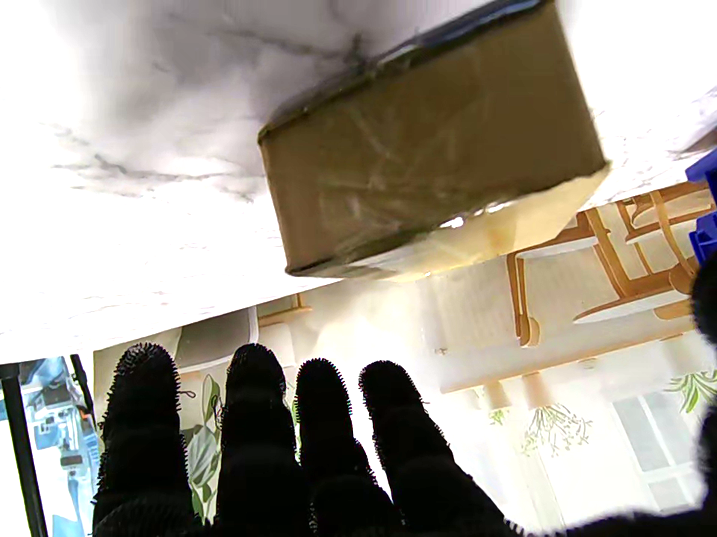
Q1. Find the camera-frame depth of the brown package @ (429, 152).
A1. About 3.9 inches

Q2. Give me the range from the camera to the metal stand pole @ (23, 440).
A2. About 19.9 inches

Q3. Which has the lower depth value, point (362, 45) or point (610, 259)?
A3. Point (362, 45)

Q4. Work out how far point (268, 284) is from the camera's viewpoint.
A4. About 16.3 inches

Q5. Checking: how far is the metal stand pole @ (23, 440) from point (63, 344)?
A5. About 6.5 inches

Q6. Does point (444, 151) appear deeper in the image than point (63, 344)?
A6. Nope

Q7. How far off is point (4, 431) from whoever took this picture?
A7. About 57.0 inches

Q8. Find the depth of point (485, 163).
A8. About 3.7 inches

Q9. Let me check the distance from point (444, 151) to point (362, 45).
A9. About 1.3 inches

